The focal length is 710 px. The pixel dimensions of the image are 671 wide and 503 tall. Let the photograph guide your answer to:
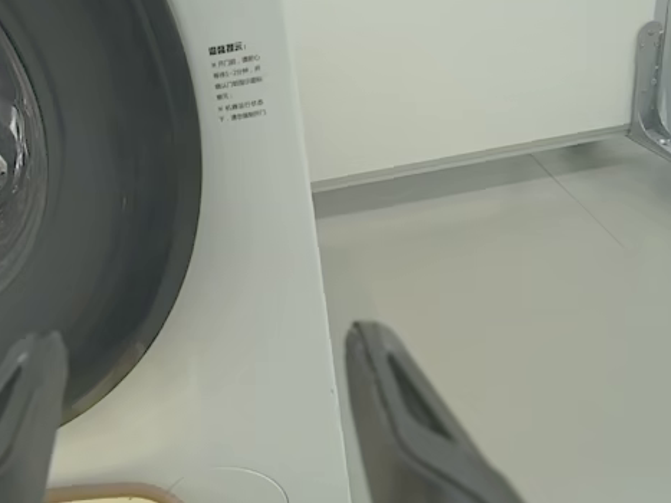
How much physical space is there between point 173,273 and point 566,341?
23.48 inches

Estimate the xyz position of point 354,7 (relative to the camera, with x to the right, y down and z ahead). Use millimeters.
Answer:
(24, -348, 1040)

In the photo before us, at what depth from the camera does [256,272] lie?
484 millimetres

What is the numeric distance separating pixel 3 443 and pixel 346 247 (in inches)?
41.23

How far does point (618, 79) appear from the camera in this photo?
119.5 cm

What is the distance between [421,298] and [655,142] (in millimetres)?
467

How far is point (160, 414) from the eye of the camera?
1.760 ft

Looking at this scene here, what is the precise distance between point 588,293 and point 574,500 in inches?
13.37

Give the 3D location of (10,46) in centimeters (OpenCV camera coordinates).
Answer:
(-18.5, -11.8, 38.3)

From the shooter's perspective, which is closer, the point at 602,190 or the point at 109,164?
the point at 109,164

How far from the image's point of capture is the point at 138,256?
0.425 metres

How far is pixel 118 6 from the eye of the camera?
35.6 cm

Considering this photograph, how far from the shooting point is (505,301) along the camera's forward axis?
3.194ft

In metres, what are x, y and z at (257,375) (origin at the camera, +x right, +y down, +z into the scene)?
(-0.058, 0.093, 0.529)

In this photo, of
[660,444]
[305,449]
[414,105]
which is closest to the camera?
[305,449]

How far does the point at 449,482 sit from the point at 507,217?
1101 millimetres

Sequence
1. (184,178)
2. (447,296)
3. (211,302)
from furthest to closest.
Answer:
(447,296), (211,302), (184,178)

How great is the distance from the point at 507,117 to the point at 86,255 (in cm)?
88.5

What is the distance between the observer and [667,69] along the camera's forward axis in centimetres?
119.2

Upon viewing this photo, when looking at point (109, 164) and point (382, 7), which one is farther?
point (382, 7)

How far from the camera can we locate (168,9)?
0.363 meters

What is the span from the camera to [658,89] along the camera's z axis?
47.55 inches

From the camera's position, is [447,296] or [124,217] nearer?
[124,217]
